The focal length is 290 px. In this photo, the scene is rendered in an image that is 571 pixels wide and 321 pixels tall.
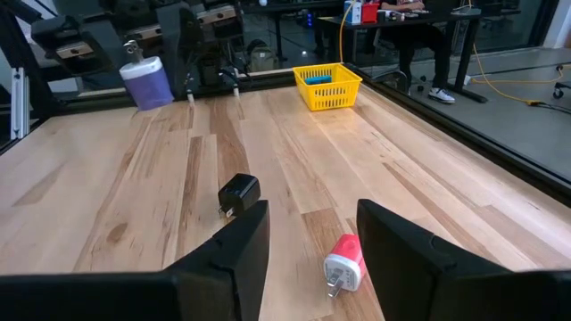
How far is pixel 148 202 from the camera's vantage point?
0.361m

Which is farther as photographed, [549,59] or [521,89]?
[549,59]

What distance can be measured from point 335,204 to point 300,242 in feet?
0.233

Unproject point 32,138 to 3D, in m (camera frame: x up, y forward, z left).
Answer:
(0.046, 0.571, 0.516)

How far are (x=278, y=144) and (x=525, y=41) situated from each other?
597.2 centimetres

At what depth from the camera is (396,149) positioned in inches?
17.23

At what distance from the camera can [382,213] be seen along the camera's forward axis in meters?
0.091

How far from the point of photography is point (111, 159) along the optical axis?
0.473m

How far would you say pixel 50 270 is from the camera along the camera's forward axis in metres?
0.274

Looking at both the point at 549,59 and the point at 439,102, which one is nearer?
the point at 439,102

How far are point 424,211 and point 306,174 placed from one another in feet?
0.502

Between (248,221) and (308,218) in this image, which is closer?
(248,221)

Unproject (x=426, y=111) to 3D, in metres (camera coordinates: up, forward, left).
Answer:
(0.094, 0.533, -0.253)

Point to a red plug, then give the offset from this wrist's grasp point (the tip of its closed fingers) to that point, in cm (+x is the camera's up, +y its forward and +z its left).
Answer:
(343,262), offset (-5.9, 11.1, -3.1)

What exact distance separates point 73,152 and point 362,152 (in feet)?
1.622

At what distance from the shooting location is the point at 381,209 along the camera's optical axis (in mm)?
94

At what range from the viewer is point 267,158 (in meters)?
0.443

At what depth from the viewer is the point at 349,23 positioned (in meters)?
2.782
